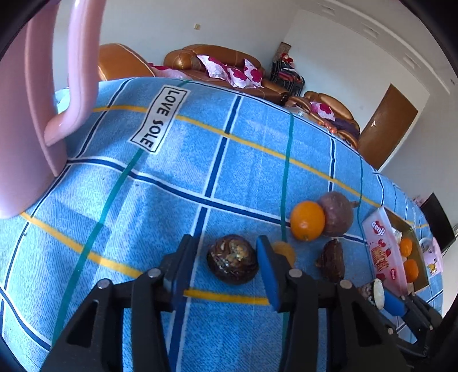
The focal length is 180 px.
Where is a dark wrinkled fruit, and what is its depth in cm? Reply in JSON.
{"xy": [232, 259], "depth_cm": 9.9}
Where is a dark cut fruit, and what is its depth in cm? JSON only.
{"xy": [332, 259], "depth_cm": 12.6}
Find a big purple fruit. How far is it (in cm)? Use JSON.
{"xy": [336, 213], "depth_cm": 14.7}
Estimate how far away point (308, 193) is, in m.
0.19
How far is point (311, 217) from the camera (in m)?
0.14
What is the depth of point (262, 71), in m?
2.70
